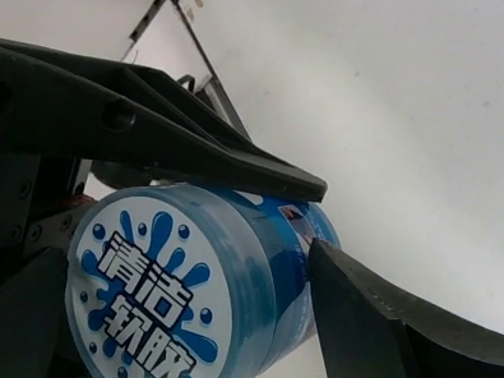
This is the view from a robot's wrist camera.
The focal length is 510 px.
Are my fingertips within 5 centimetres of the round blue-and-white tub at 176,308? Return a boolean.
True
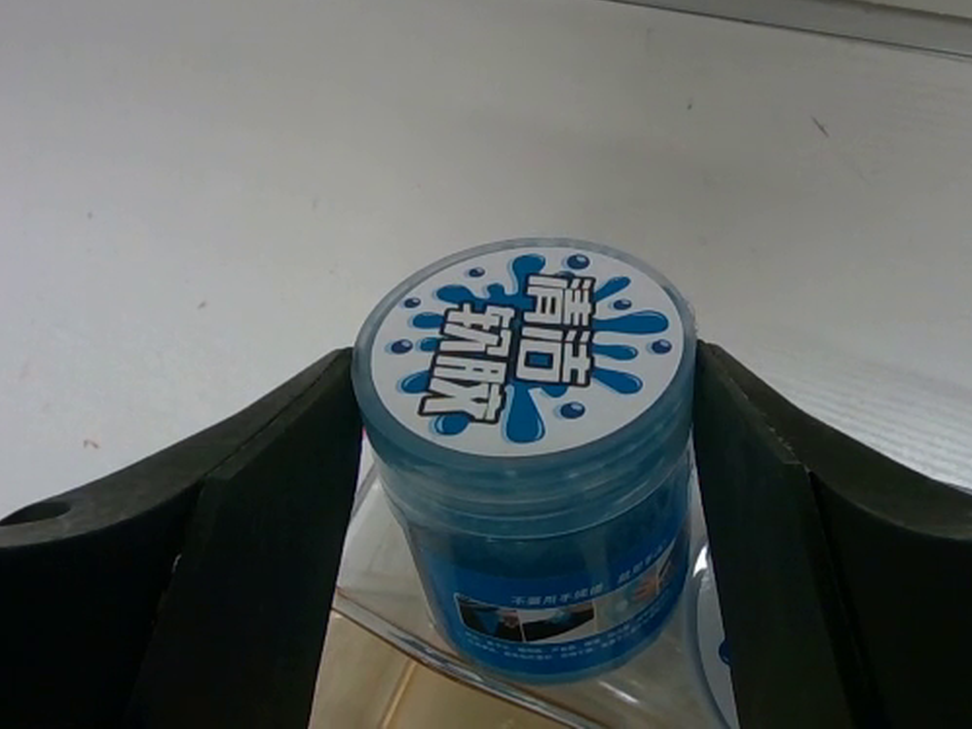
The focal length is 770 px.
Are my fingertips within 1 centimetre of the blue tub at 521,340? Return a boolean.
False
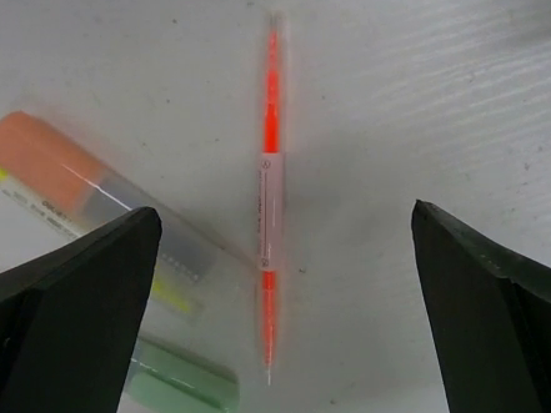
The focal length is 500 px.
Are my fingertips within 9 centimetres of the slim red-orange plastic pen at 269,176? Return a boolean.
True
